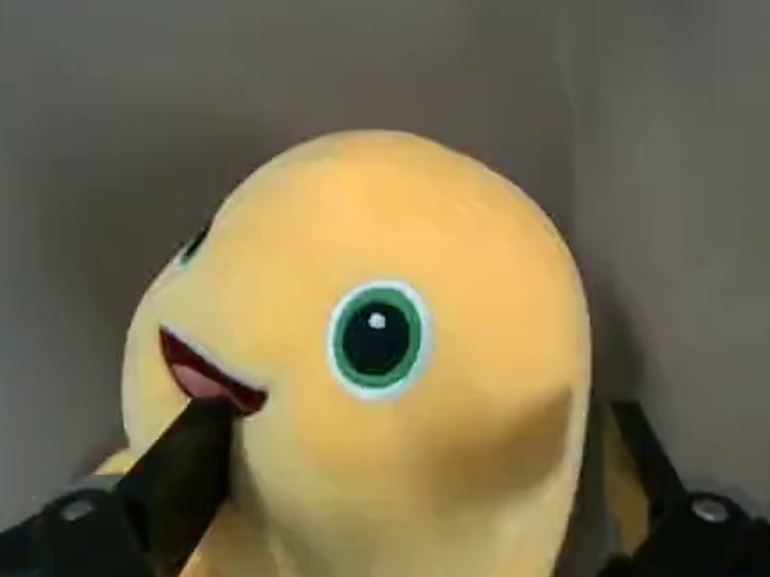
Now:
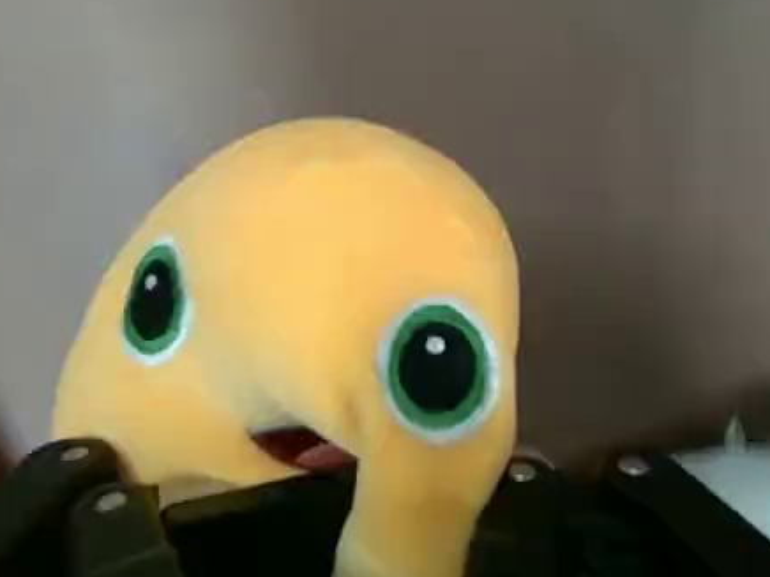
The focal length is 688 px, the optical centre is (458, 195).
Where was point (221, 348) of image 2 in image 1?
moved
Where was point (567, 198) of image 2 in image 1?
hidden
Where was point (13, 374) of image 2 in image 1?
out of view
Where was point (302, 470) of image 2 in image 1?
on the gripper
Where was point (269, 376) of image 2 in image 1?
moved
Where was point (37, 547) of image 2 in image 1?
on the gripper
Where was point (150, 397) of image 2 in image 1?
moved
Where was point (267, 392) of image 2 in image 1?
moved
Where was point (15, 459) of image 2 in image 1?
out of view
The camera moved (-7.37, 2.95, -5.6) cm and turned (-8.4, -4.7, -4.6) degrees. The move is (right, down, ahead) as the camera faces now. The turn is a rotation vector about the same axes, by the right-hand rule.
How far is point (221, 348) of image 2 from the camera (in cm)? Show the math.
Match in image 1: it moved, so can't triangulate
Depth ~ 10.6 cm
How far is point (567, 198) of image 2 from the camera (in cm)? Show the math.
Match in image 1: hidden, so can't triangulate
Depth ~ 29.8 cm
